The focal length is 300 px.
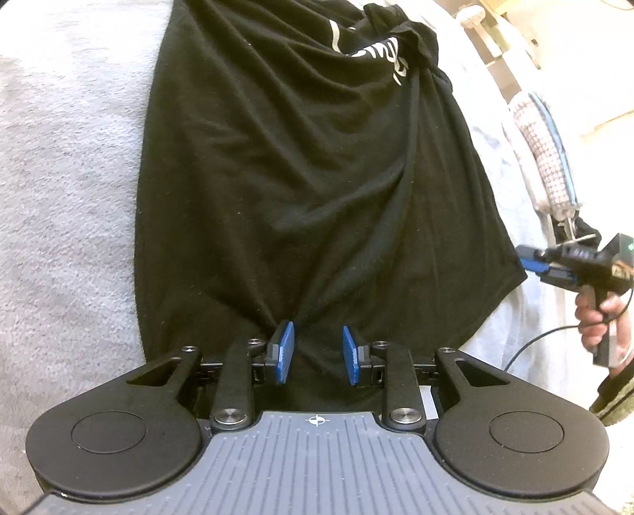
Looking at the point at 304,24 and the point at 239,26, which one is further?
the point at 304,24

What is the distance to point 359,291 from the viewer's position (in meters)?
0.19

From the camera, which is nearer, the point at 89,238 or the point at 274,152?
the point at 89,238

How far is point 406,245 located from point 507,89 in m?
1.46

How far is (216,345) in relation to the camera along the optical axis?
5.23 inches

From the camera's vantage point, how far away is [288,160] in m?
0.17

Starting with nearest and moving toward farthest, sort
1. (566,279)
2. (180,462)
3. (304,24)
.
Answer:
(180,462) < (304,24) < (566,279)

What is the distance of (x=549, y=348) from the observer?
1.375ft

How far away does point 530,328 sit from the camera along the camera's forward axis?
36.1 centimetres

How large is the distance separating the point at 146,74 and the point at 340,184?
14.7cm

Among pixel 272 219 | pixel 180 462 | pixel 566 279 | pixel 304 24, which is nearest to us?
pixel 180 462

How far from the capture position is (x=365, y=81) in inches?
9.25

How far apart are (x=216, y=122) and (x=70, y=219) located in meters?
0.10

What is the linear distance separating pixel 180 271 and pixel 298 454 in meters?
0.10

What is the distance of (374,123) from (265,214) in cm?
13.6

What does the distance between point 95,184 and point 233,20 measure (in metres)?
0.16

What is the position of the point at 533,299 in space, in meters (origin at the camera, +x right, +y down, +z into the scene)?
(0.345, 0.063, 0.385)

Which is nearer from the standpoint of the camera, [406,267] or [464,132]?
[406,267]

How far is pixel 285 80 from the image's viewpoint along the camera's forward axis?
0.601 ft

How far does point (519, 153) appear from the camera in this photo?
0.51m

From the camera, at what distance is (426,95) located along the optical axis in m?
0.31

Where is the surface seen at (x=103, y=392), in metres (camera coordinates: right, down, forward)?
(-0.062, 0.038, 0.062)

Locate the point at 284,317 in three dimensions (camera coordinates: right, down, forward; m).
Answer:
(-0.019, 0.031, 0.156)
